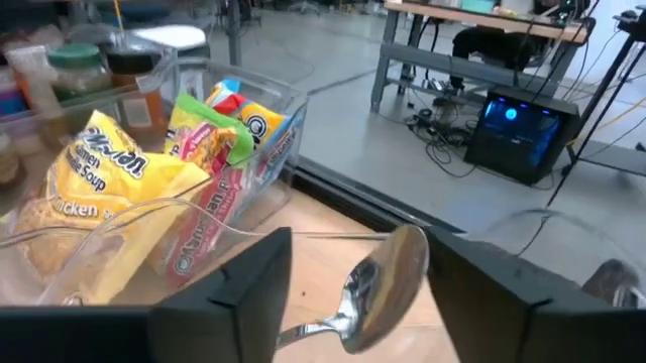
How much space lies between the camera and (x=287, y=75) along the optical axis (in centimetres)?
318.9

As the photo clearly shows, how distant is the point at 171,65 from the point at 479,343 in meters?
0.41

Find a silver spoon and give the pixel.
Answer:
(389, 277)

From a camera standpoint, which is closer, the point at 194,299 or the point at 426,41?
the point at 194,299

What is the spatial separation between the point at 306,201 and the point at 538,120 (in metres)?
2.05

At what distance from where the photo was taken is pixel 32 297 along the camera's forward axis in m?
0.22

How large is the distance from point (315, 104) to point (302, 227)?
2.49 metres

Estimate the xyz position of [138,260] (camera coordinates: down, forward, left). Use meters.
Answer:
(0.051, 0.210, 0.121)

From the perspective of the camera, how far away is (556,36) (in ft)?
5.92

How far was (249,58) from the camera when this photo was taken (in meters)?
3.49

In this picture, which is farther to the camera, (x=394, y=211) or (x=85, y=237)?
(x=394, y=211)

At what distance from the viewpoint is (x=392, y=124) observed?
252.2 cm

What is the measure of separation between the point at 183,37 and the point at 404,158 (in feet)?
4.83

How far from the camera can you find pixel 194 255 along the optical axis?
9.69 inches

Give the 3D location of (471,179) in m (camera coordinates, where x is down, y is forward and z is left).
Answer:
(-0.015, 2.006, -0.910)

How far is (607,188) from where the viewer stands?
2.08m

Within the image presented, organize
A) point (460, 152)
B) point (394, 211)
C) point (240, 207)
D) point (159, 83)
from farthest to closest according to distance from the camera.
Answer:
point (460, 152), point (159, 83), point (394, 211), point (240, 207)

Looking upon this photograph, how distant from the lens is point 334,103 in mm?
2754
